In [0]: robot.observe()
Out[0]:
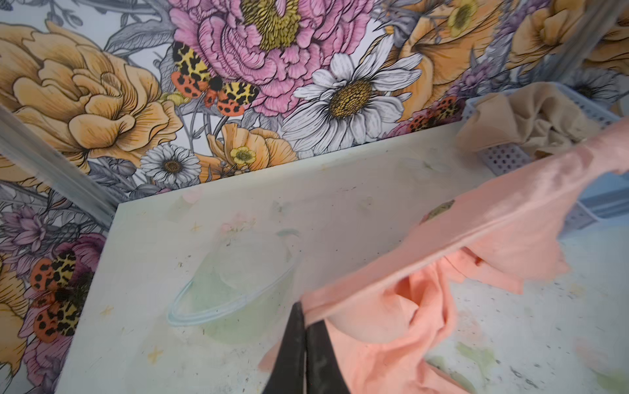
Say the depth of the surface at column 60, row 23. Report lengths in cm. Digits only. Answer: 31.6
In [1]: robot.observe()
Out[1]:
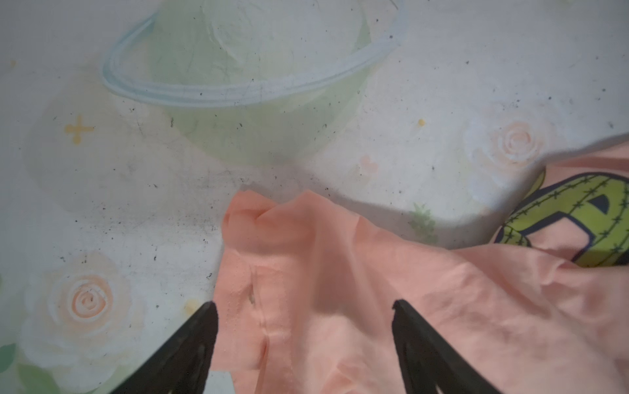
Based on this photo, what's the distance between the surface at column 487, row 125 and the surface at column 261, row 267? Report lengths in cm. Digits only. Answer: 22.2
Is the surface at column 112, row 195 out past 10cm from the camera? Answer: Yes.
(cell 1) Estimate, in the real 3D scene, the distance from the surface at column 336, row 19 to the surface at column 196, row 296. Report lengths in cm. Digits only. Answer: 25.4
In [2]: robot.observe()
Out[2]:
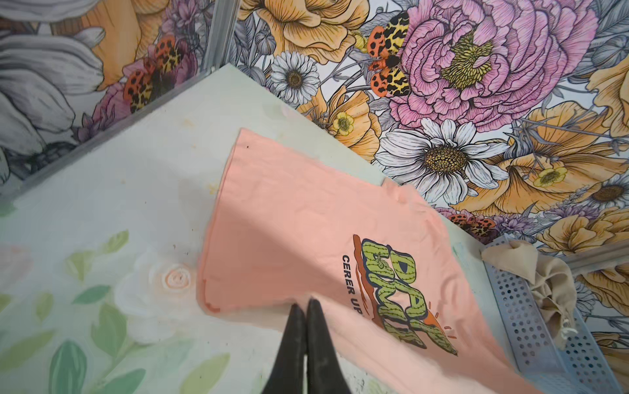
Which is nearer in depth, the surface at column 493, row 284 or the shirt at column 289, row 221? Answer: shirt at column 289, row 221
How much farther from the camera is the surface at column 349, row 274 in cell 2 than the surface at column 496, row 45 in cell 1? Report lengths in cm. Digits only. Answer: 19.3
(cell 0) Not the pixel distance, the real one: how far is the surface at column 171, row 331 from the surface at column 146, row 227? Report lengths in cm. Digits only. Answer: 23.8
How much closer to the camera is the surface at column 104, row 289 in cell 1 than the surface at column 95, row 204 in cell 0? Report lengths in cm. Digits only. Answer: 34.8
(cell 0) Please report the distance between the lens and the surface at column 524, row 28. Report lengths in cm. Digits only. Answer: 49.0
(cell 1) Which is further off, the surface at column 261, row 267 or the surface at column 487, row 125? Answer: surface at column 487, row 125
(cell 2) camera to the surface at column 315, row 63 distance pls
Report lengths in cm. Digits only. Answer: 53.0
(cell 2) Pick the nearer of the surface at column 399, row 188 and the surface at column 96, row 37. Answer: surface at column 96, row 37
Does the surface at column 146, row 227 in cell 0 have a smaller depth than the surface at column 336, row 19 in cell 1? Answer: No.
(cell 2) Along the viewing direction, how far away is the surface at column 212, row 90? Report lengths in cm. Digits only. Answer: 47.6
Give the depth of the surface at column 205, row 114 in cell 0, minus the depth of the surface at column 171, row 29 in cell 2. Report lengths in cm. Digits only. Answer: 7.6
